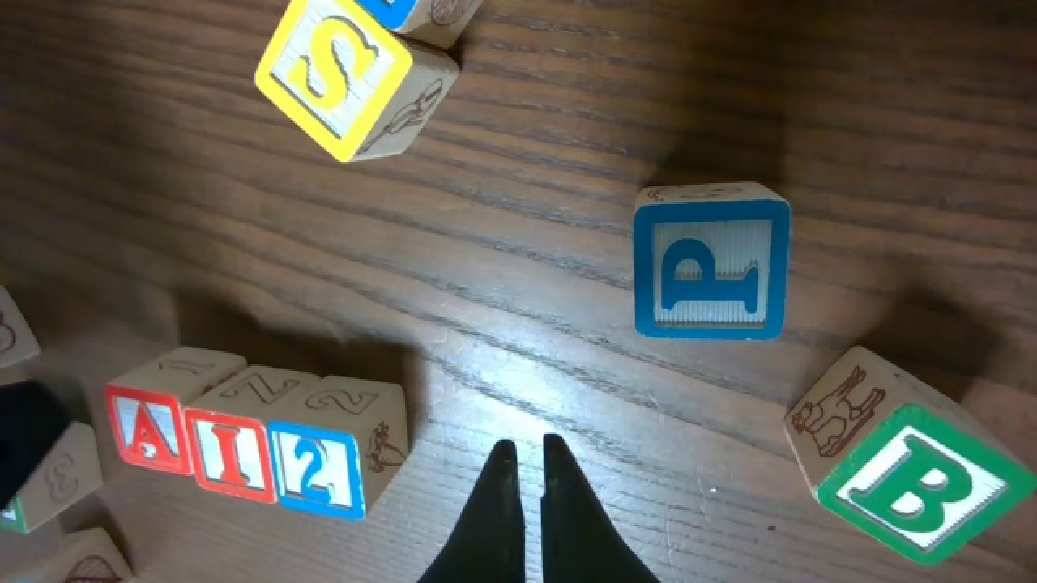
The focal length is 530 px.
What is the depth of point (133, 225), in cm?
17.9
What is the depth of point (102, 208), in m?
0.180
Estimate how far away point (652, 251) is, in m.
0.109
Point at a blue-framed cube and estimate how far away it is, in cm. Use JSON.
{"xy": [318, 480], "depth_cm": 15.2}
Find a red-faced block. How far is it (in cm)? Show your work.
Position in the image: (229, 415)
Edges: (218, 491), (260, 367)
Span in the image = √((260 − 218)² + (491 − 367)²) = 131 px
True span ≈ 4.0 cm
Depth = focal length × true span / span in the image = 530 × 4.0 / 131 = 16.2 cm
